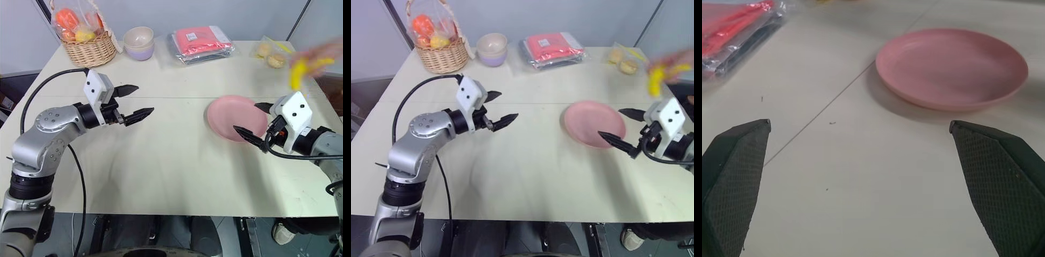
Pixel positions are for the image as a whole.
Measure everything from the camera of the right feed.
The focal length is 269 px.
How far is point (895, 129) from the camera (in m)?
0.313
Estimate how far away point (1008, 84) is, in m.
0.329
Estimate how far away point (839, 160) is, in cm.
29.1
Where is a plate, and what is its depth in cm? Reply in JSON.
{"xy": [950, 67], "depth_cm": 38.0}
